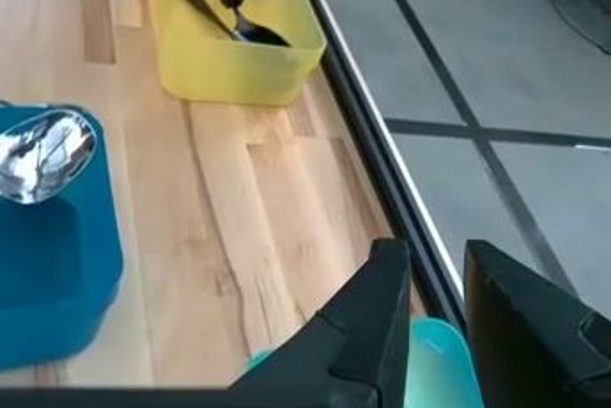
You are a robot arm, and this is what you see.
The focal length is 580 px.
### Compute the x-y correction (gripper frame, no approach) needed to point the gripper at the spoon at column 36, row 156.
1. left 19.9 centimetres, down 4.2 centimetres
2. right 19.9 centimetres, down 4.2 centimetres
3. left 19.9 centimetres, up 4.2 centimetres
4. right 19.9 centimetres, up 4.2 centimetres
1. left 19.9 centimetres, down 4.2 centimetres

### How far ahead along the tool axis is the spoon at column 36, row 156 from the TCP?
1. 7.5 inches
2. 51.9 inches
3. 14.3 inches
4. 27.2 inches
1. 7.5 inches

